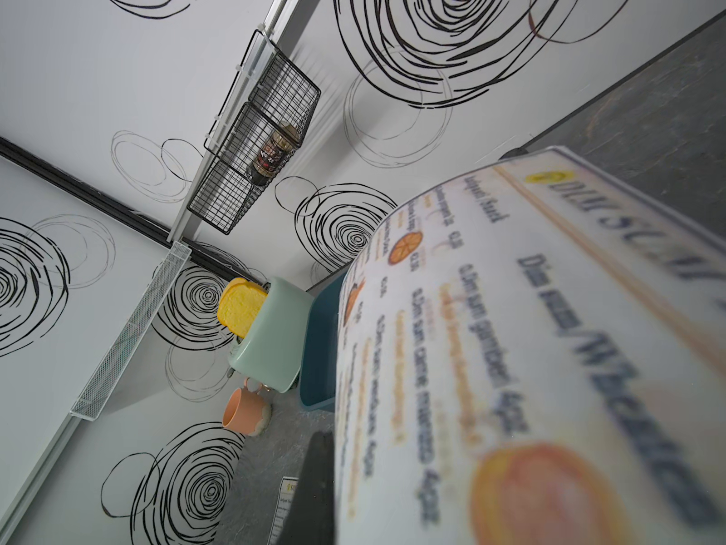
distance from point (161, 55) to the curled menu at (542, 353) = 72.1 centimetres
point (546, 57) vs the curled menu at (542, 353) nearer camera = the curled menu at (542, 353)
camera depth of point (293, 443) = 62.1 centimetres
